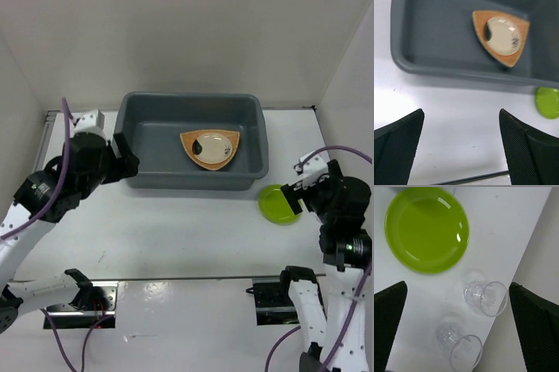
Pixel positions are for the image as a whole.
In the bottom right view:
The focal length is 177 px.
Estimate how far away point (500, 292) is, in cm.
39.5
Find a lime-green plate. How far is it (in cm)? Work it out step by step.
Pixel: (426, 228)
Edges: (385, 229), (468, 229)
Apparent size = 468 − 385 = 83 px
Physical size ≈ 14.3 cm
Depth = focal length × physical size / apparent size = 177 × 14.3 / 83 = 30.5 cm
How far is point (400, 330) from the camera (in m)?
0.294
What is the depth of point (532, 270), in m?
0.421
